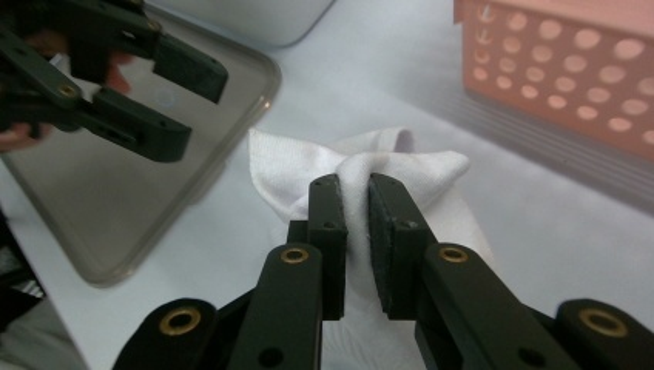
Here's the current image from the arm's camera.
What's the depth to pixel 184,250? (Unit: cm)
24.8 centimeters
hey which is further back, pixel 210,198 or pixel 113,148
Pixel 113,148
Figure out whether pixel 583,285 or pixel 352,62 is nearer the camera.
Pixel 583,285
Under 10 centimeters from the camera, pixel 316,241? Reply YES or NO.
YES
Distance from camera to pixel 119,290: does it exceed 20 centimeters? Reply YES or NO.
YES
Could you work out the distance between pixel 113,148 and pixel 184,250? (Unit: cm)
14.5 centimeters
